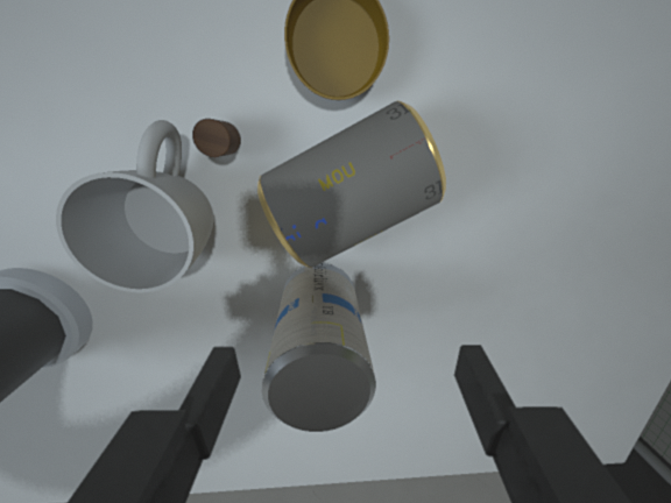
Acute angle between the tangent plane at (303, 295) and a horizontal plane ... 90 deg
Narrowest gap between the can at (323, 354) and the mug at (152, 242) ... 68mm
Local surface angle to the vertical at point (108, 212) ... 8 deg
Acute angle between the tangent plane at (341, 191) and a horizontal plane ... 12 deg
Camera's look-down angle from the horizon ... 69 deg
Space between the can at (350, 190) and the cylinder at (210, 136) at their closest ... 27mm
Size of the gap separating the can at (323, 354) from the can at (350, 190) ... 13mm
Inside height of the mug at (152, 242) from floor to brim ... 54mm
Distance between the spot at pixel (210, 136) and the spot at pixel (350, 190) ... 102mm
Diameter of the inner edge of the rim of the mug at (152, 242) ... 72mm
